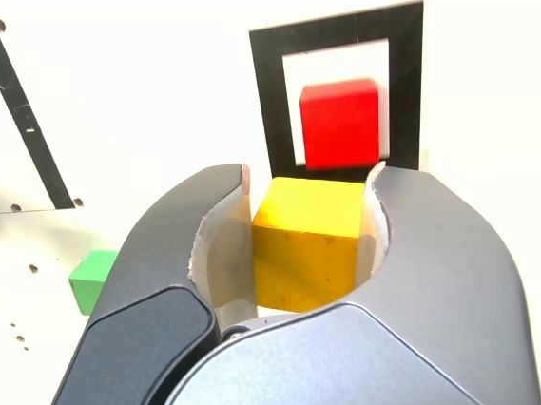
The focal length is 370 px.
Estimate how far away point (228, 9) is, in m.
0.218
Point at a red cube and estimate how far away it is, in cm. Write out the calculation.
Pixel: (340, 114)
Opposite edges: (302, 127), (377, 122)
Size in pixels = √((377 − 302)² + (127 − 122)²) = 75 px
Real size ≈ 3.8 cm
Depth = focal length × real size / size in pixels = 370 × 3.8 / 75 = 18.7 cm
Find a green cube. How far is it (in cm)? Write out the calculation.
Pixel: (86, 279)
Opposite edges: (77, 302), (100, 250)
Size in pixels = √((100 − 77)² + (302 − 250)²) = 57 px
Real size ≈ 4.6 cm
Depth = focal length × real size / size in pixels = 370 × 4.6 / 57 = 29.9 cm
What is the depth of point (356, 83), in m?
0.207
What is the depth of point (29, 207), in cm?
31.9
